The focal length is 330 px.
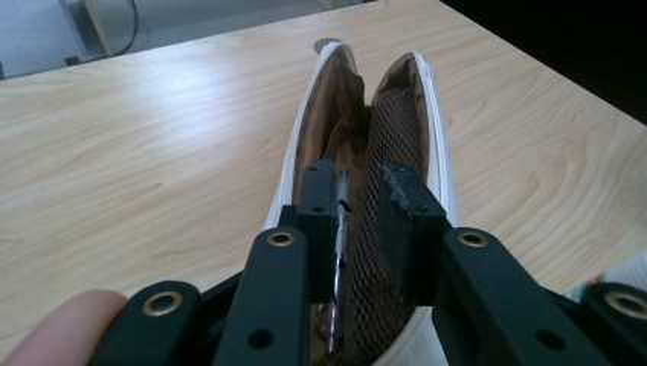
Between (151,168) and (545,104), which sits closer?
(151,168)

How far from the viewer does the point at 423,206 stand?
0.081 meters

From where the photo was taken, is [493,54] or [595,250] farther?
[493,54]

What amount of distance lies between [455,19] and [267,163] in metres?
0.403

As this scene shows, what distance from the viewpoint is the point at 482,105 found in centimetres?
37.3

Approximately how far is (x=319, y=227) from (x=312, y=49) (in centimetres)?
36.5

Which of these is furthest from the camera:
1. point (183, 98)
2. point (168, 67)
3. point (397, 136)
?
point (168, 67)

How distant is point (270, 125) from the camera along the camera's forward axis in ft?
1.028

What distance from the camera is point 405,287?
0.083 m

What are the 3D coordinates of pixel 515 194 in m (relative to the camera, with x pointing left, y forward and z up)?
(-0.172, 0.297, -0.010)

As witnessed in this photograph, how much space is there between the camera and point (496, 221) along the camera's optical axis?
0.275m

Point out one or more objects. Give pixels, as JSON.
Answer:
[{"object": "thin metal pen", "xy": [341, 229]}]

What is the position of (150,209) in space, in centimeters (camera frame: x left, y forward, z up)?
(12.9, 24.5, -2.0)

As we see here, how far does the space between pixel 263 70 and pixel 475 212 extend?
0.853ft

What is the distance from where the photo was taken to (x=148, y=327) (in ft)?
0.178

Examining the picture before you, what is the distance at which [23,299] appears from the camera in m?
0.197

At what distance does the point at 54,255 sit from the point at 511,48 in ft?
1.847

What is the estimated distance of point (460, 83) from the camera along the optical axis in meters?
0.396
